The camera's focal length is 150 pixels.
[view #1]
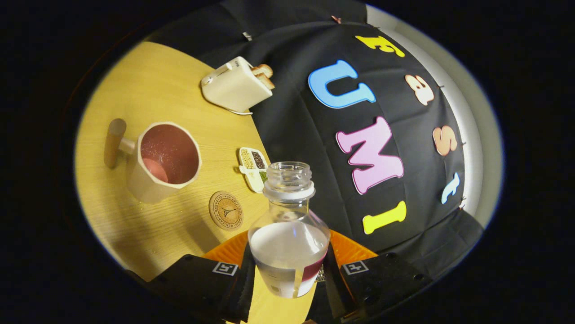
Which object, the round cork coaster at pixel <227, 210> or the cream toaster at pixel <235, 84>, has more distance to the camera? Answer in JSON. {"result": "cream toaster"}
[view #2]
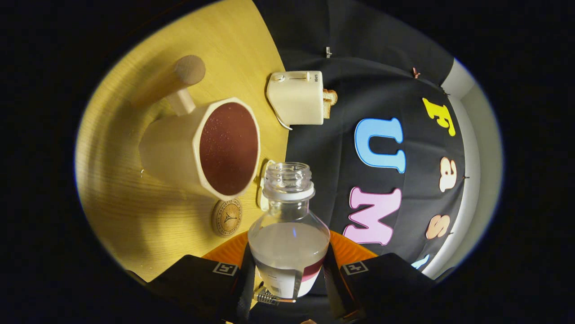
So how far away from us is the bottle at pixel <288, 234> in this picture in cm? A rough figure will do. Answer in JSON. {"result_cm": 8}
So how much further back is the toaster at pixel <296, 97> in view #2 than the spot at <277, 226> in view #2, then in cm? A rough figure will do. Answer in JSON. {"result_cm": 25}
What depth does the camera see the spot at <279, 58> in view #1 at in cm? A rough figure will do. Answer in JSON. {"result_cm": 59}
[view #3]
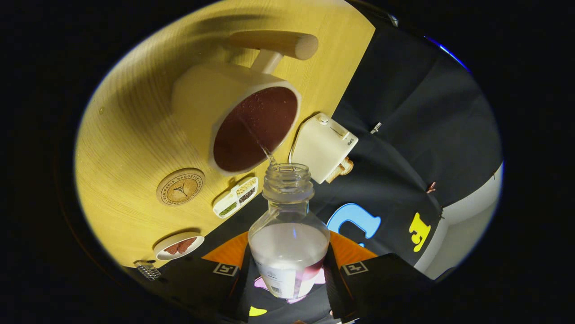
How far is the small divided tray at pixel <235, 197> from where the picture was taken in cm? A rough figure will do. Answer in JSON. {"result_cm": 33}
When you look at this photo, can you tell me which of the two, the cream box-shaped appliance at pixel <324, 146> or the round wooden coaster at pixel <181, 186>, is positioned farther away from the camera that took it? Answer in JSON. {"result": "cream box-shaped appliance"}
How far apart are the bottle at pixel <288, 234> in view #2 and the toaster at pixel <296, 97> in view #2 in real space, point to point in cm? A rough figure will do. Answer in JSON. {"result_cm": 36}
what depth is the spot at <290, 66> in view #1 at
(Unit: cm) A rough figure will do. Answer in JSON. {"result_cm": 60}
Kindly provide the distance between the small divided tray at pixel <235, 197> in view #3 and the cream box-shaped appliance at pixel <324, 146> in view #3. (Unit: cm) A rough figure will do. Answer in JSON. {"result_cm": 27}
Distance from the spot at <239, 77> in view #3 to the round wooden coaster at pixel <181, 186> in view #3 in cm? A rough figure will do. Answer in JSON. {"result_cm": 19}
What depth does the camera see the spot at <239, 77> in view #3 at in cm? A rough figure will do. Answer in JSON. {"result_cm": 6}
